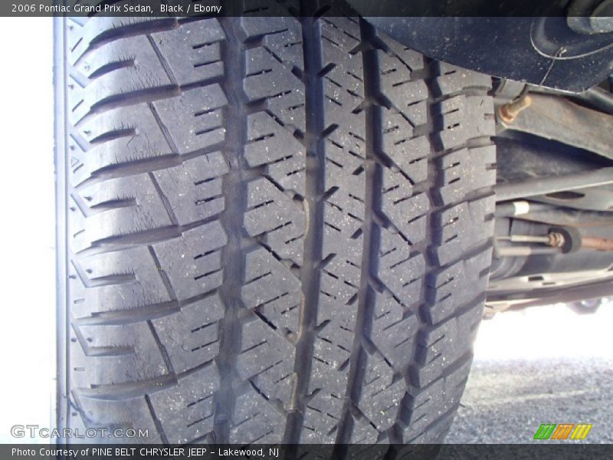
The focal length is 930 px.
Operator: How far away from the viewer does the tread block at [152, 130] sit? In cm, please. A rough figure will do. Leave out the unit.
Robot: 43
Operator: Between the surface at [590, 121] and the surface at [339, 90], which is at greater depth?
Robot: surface at [590, 121]
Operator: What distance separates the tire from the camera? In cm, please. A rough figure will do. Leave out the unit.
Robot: 45
